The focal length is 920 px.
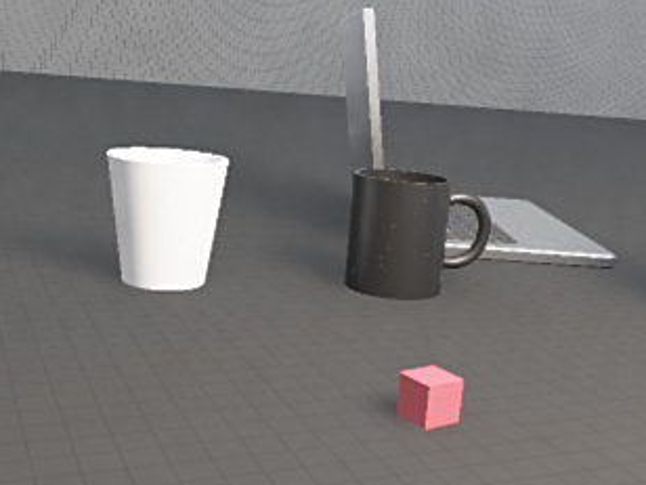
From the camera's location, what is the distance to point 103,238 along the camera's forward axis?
749mm

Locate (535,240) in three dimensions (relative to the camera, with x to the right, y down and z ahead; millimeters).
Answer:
(195, -2, 830)

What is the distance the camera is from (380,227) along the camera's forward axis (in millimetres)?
623

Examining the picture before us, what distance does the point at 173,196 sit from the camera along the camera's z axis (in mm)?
588

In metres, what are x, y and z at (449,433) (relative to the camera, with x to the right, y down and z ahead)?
(0.057, 0.085, 0.406)

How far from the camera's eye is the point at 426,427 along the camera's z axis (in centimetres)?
40.9

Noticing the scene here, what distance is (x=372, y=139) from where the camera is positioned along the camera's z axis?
2.486 feet

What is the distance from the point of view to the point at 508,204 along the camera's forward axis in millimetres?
1041

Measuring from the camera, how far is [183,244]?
0.60 metres

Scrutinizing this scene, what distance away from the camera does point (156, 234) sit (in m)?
0.60

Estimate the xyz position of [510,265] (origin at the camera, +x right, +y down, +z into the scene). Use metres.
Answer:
(0.159, 0.020, 0.771)

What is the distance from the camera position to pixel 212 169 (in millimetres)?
598
